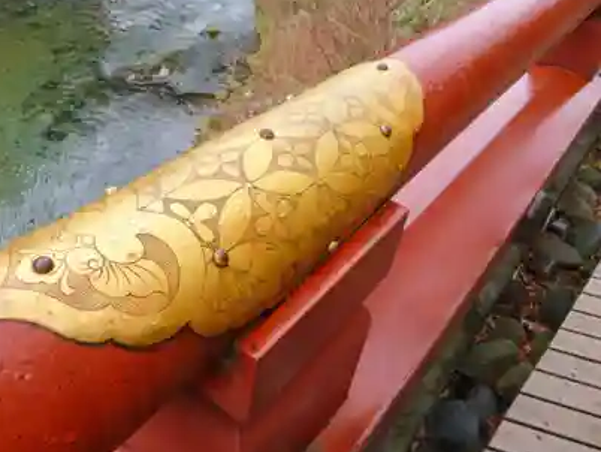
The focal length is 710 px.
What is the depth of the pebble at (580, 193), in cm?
229.9
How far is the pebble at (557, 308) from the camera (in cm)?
185.0
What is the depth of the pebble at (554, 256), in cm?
202.0
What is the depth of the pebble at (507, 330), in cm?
180.1
